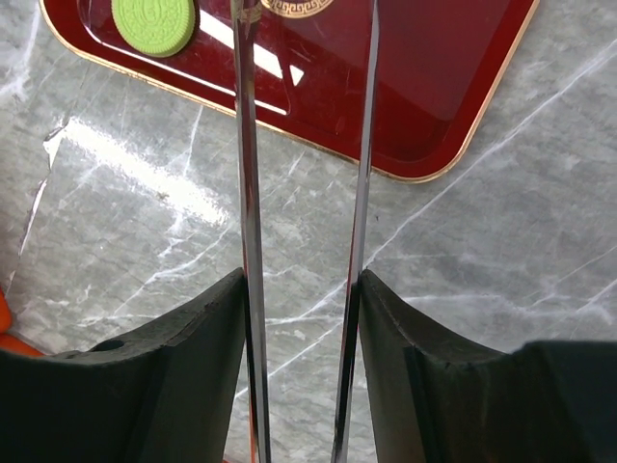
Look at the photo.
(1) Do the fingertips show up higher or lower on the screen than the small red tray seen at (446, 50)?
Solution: lower
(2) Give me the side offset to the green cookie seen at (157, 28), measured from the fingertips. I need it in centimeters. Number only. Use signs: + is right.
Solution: -8.2
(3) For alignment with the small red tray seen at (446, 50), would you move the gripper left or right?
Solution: right
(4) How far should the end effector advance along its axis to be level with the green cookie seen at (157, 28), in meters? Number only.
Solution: 0.132
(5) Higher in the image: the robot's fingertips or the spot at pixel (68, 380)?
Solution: the robot's fingertips
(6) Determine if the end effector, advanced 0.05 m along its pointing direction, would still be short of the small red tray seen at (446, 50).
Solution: yep
